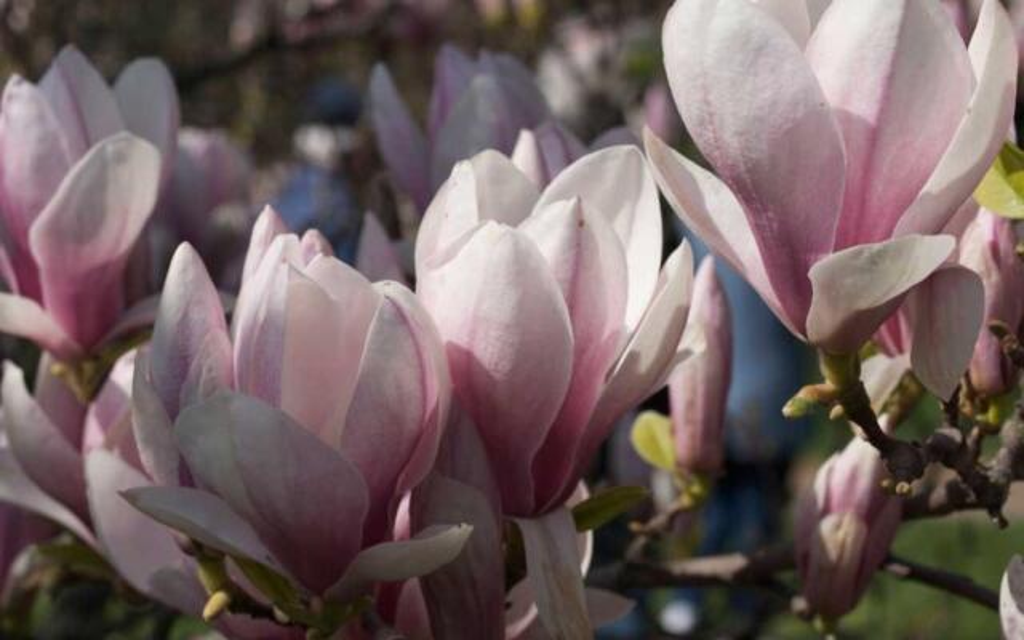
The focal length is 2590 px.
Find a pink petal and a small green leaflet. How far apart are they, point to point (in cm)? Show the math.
Pink petal: pixel (588, 317), depth ~ 65.5 cm
Small green leaflet: pixel (607, 506), depth ~ 70.2 cm
Gap in the image plane ~ 5.1 cm
Depth gap = 70.2 - 65.5 = 4.7 cm
Straight-line distance = sqrt(gap in the image plane**2 + depth gap**2) = sqrt(5.1**2 + 4.7**2) = 6.9 cm
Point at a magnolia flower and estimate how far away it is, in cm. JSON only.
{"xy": [295, 418], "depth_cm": 64.1}
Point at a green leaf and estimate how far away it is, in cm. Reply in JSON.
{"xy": [276, 589], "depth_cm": 66.8}
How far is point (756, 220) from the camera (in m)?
0.65
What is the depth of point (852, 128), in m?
0.63
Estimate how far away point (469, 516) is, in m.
0.65
